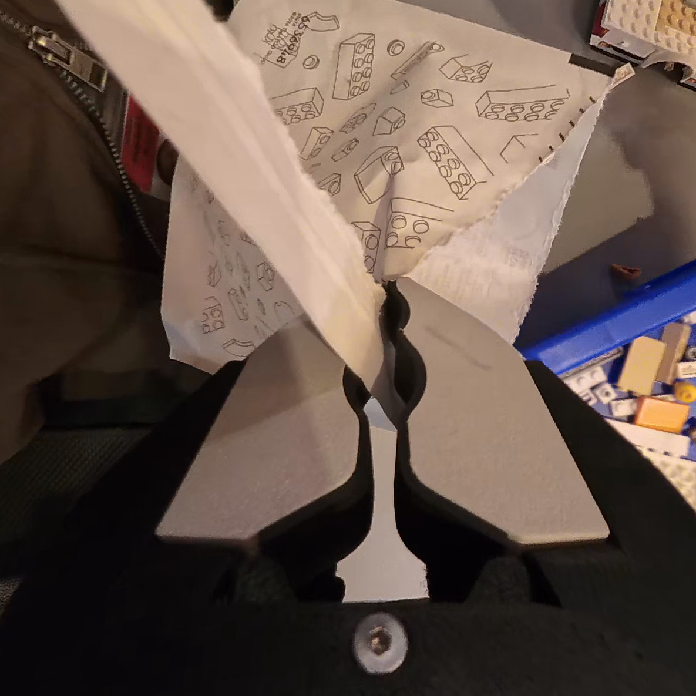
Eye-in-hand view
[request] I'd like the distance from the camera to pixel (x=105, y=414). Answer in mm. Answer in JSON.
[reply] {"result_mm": 338}
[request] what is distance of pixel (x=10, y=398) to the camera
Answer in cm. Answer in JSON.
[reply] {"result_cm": 24.4}
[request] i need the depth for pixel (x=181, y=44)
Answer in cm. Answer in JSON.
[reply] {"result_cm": 5.5}
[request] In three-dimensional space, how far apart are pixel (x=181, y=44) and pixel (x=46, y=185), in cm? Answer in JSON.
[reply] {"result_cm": 17.6}
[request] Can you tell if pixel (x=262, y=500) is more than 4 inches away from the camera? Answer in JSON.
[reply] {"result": false}
